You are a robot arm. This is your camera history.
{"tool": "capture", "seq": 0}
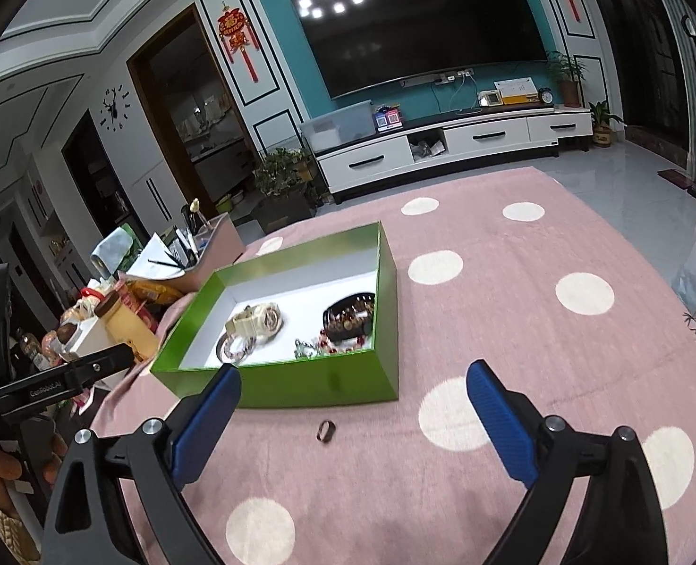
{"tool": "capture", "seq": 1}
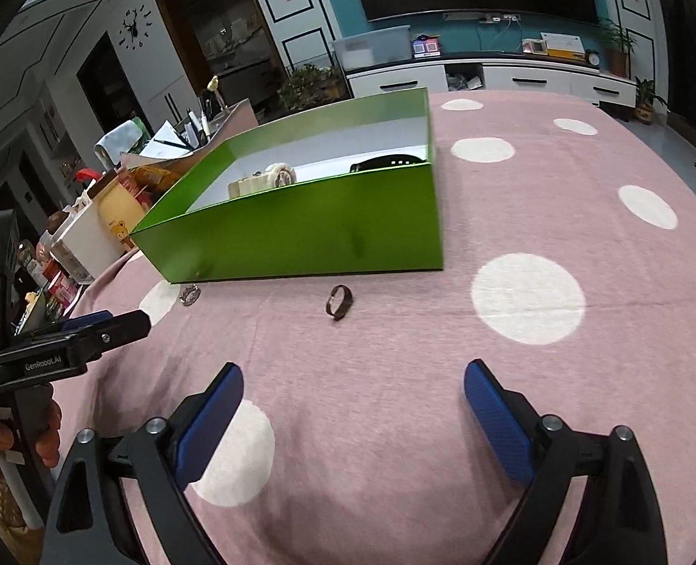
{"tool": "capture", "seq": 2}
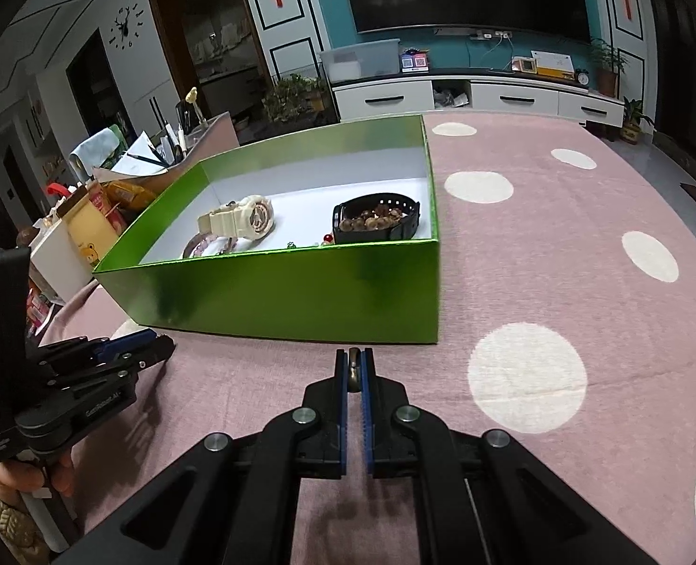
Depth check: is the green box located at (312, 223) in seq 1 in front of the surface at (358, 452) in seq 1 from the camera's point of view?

Nope.

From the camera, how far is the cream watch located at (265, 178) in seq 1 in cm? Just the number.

27

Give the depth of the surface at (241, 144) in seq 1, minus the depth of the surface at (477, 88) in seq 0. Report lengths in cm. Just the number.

-124

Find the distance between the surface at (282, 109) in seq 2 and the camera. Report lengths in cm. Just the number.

169

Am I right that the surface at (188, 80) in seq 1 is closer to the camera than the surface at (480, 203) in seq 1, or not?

Nope.

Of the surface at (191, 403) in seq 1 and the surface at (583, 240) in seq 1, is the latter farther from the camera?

Yep.

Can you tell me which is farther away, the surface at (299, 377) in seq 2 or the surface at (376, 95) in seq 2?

surface at (376, 95) in seq 2

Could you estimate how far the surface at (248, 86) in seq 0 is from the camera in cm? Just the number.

175

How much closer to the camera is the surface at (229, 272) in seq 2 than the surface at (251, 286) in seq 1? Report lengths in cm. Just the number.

9

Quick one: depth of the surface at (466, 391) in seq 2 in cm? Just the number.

13

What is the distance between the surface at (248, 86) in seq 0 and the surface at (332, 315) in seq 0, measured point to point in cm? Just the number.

222

